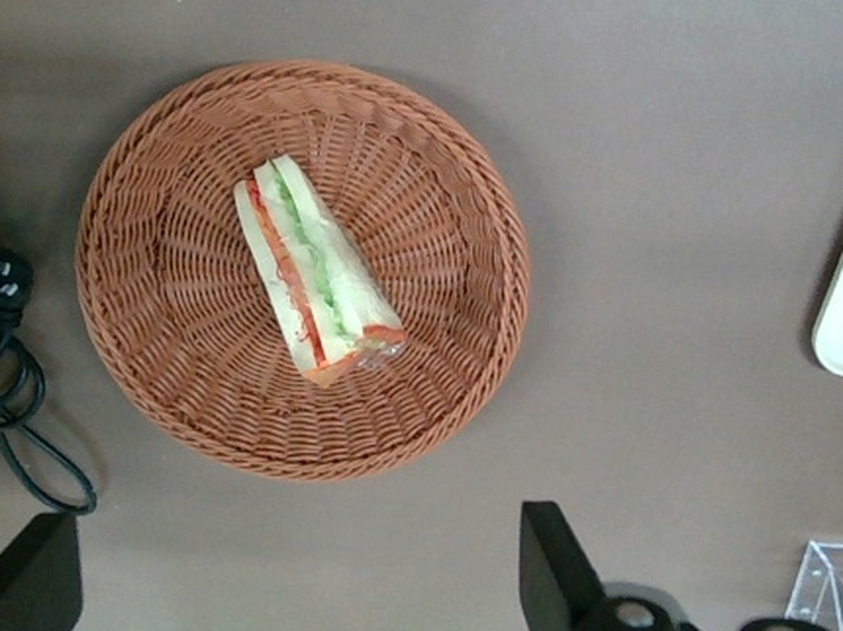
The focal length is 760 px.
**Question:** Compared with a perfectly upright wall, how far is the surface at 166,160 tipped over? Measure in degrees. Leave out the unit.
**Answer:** 28

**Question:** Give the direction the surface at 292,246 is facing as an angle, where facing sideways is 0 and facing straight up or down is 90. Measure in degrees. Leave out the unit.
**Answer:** 37

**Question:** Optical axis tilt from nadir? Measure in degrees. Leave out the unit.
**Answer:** 24

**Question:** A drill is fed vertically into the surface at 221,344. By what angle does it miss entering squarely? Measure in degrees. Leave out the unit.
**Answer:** 1

